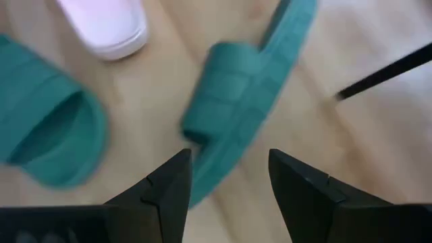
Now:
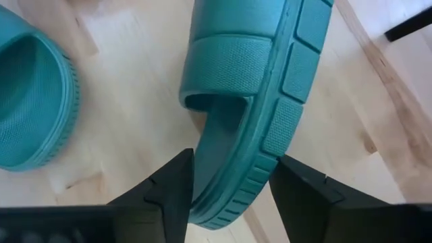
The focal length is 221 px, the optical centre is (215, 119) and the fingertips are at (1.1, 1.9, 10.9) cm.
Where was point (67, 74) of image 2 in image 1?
[101, 119]
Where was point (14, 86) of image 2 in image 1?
[62, 127]
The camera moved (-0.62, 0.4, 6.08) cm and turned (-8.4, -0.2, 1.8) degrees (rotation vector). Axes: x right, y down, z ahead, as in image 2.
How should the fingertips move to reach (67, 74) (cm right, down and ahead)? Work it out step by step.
Same point in image 1: (101, 119)
Lens distortion: small
Corrected for the turn = (101, 119) rotated by (8.4, 0.2, -1.8) degrees = (100, 90)
Parallax in x = 100 - 67 = 33 px
Pixels from centre = 100 - 215 = -115 px
Depth = (focal length * move right - pixels from centre * move ahead) / parallax = (221 * (-0.62) - (-115) * 6.08) / 33 = (-137.02 - (-699.2)) / 33 = 562.18 / 33 = 17.0 cm
Right of the camera = (x - centre x) * depth / focal length = (67 - 215) * 17.0 / 221 = -11.4 cm
Down from the camera = (y - centre y) * depth / focal length = (74 - 119) * 17.0 / 221 = -3.5 cm
Offset = (right, down, depth) - fingertips = (-11.4, -3.5, 17.0) - (1.1, 1.9, 10.9) = (-12.5, -5.4, 6.1) cm
Would the fingertips close on that exact spot? no
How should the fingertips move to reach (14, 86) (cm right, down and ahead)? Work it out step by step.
Same point in image 1: (62, 127)
Lens distortion: small
Corrected for the turn = (62, 127) rotated by (8.4, 0.2, -1.8) degrees = (62, 99)
Parallax in x = 62 - 14 = 48 px
Pixels from centre = 62 - 215 = -153 px
Depth = (focal length * move right - pixels from centre * move ahead) / parallax = (221 * (-0.62) - (-153) * 6.08) / 48 = (-137.02 - (-930.24)) / 48 = 793.22 / 48 = 16.5 cm
Right of the camera: about -15.2 cm
Down from the camera: about -2.5 cm
Offset = (right, down, depth) - fingertips = (-15.2, -2.5, 16.5) - (1.1, 1.9, 10.9) = (-16.3, -4.4, 5.6) cm
Would the fingertips close on that exact spot? no
